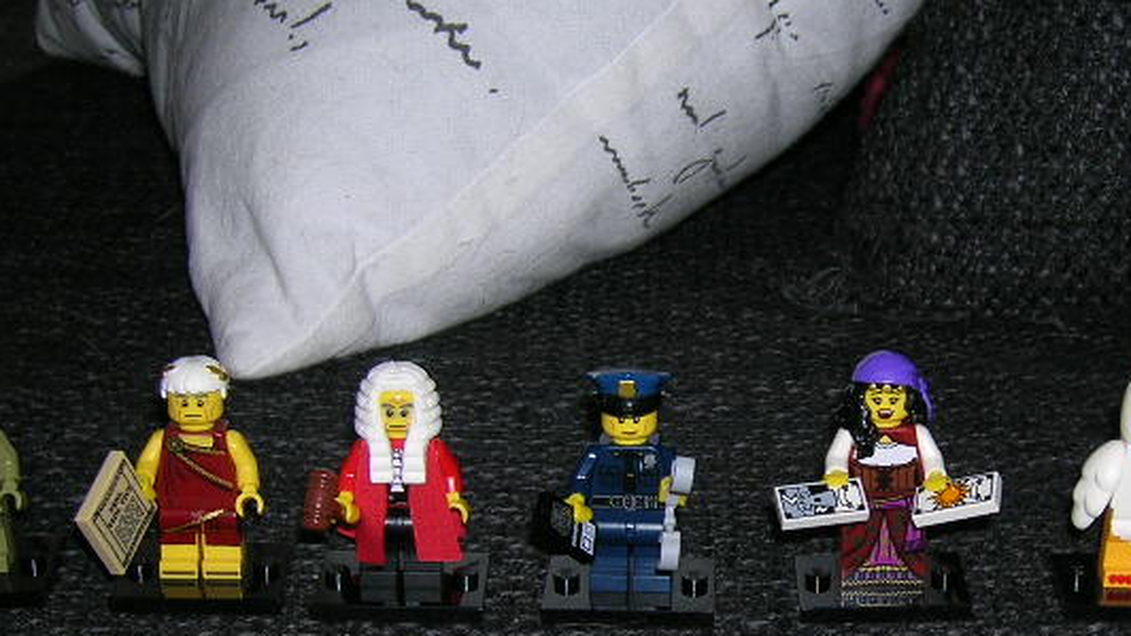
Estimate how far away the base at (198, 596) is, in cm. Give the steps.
Edge pixels: (113, 580), (287, 579)
Actual size ≈ 3.3 cm
Size in the image = √((287 - 113)² + (580 - 579)²) = 174 px
Focal length ≈ 2140 px
Depth = focal length × actual size / size in the image = 2140 × 3.3 / 174 = 40.6 cm
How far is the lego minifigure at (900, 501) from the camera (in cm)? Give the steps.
Edge pixels: (881, 350), (881, 617)
Actual size ≈ 5.0 cm
Size in the image = 617 - 350 = 267 px
Depth = focal length × actual size / size in the image = 2140 × 5.0 / 267 = 40.1 cm
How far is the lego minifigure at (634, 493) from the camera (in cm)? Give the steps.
Edge pixels: (623, 369), (623, 617)
Actual size ≈ 4.6 cm
Size in the image = 617 - 369 = 248 px
Depth = focal length × actual size / size in the image = 2140 × 4.6 / 248 = 39.7 cm
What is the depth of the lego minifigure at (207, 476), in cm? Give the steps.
Edge pixels: (176, 359), (221, 597)
Actual size ≈ 4.5 cm
Size in the image = √((221 - 176)² + (597 - 359)²) = 242 px
Depth = focal length × actual size / size in the image = 2140 × 4.5 / 242 = 39.8 cm
